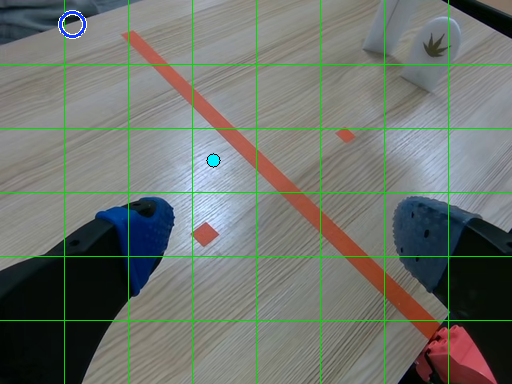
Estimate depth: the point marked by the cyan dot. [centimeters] About 35.2 centimeters
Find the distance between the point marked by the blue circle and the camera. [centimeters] About 44.5 centimeters
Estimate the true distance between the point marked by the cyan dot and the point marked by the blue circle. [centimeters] About 31.2 centimeters
